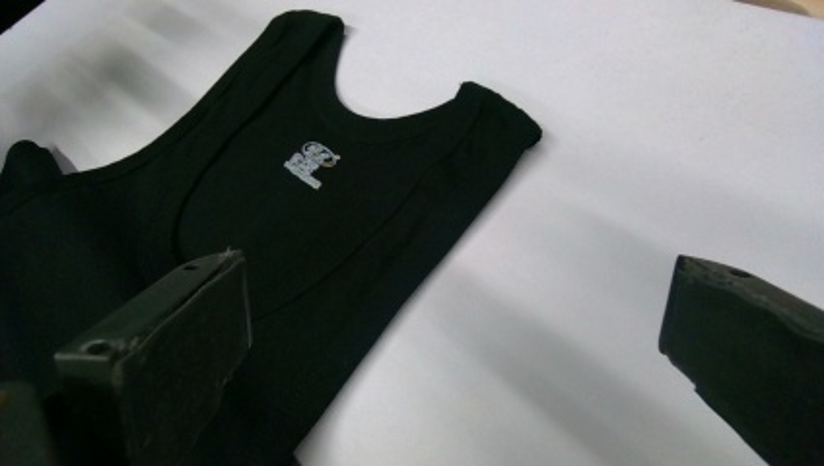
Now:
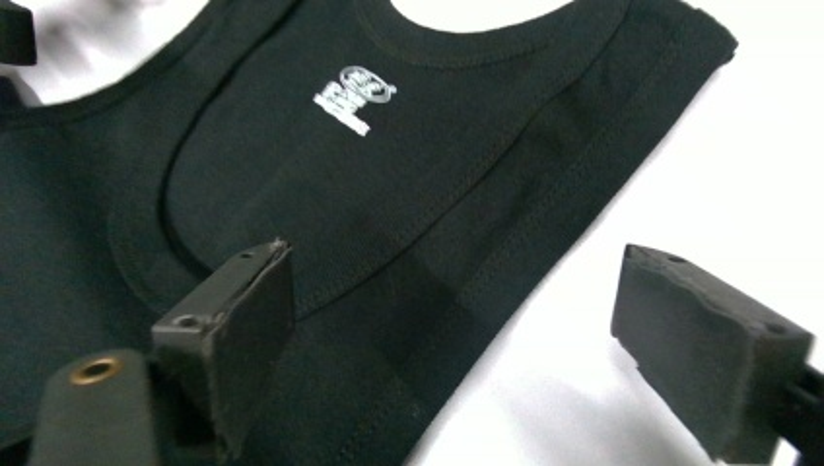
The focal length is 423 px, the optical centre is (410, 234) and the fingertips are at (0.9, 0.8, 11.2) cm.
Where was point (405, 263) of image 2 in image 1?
[342, 271]
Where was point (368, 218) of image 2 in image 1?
[319, 244]
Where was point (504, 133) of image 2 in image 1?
[405, 186]
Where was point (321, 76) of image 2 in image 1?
[289, 148]
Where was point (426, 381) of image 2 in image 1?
[353, 342]
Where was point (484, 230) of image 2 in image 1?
[391, 247]
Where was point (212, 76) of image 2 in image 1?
[211, 147]
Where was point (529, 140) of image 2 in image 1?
[420, 191]
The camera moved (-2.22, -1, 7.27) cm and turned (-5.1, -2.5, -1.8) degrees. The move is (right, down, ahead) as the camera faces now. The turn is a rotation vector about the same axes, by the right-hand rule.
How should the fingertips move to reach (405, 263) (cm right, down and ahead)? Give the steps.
Same point in image 1: (342, 271)
Lens distortion: small
With the camera's turn undone = (342, 271) rotated by (5.1, 2.5, 1.8) degrees = (361, 231)
Shift in x = 361 - 405 = -44 px
Pixels from centre = 361 - 410 = -49 px
Depth = (focal length * move right - pixels from centre * move ahead) / shift = (423 * (-2.22) - (-49) * 7.27) / (-44) = (-939.06 - (-356.23)) / (-44) = -582.83 / (-44) = 13.2 cm
Right of the camera = (x - centre x) * depth / focal length = (405 - 410) * 13.2 / 423 = -0.2 cm
Down from the camera = (y - centre y) * depth / focal length = (263 - 234) * 13.2 / 423 = 0.9 cm
Offset = (right, down, depth) - fingertips = (-0.2, 0.9, 13.2) - (0.9, 0.8, 11.2) = (-1.1, 0.1, 2.0) cm
Between the fingers? no
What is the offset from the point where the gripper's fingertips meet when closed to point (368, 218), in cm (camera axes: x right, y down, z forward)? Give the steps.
Same point in image 1: (319, 244)
Lens distortion: small
With the camera's turn undone = (319, 244) rotated by (5.1, 2.5, 1.8) degrees = (338, 204)
Shift in x = 338 - 368 = -30 px
Pixels from centre = 338 - 410 = -72 px
Depth = (focal length * move right - pixels from centre * move ahead) / shift = (423 * (-2.22) - (-72) * 7.27) / (-30) = (-939.06 - (-523.44)) / (-30) = -415.62 / (-30) = 13.9 cm
Right of the camera = (x - centre x) * depth / focal length = (368 - 410) * 13.9 / 423 = -1.4 cm
Down from the camera = (y - centre y) * depth / focal length = (218 - 234) * 13.9 / 423 = -0.5 cm
Offset = (right, down, depth) - fingertips = (-1.4, -0.5, 13.9) - (0.9, 0.8, 11.2) = (-2.3, -1.3, 2.7) cm
Between the fingers? no
